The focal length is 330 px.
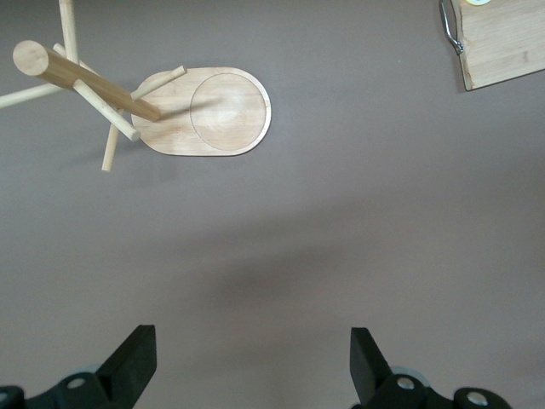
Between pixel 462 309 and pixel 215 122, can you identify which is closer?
pixel 215 122

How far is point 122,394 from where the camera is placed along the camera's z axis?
117 millimetres

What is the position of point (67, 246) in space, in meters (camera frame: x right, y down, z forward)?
(-0.345, 0.064, 0.544)

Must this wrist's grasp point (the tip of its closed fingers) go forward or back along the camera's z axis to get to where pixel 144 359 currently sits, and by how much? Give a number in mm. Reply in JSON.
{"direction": "back", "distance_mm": 27}

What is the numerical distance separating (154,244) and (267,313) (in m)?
0.230

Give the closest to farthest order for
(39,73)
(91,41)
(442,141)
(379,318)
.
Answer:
(39,73) < (91,41) < (442,141) < (379,318)

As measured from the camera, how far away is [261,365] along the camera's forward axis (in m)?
0.597

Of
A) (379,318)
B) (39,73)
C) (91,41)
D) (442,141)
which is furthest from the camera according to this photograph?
(379,318)

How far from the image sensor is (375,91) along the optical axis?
1.758ft

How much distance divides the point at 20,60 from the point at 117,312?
0.445 m

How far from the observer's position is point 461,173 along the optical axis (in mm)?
566

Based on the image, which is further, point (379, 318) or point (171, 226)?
point (379, 318)

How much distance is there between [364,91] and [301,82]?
0.342ft

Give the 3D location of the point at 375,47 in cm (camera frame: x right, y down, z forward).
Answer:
(16.0, -25.8, 52.5)

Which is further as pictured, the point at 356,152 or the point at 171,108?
the point at 356,152

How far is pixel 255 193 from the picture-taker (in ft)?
1.807

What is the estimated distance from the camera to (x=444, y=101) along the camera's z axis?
1.787ft

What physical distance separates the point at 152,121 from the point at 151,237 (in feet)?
0.619

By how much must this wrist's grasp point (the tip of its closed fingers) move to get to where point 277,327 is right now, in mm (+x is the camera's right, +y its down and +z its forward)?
(14, 151, 424)

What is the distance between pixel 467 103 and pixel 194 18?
0.462m

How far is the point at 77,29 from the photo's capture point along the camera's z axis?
497 mm

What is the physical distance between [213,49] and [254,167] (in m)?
0.193

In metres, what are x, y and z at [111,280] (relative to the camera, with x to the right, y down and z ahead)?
(-0.279, 0.123, 0.557)

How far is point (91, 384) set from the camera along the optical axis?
0.103m

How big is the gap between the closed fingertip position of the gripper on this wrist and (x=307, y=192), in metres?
0.406

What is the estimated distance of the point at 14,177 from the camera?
522mm

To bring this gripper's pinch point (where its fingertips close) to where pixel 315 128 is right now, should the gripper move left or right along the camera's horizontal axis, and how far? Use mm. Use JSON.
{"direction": "right", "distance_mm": 76}
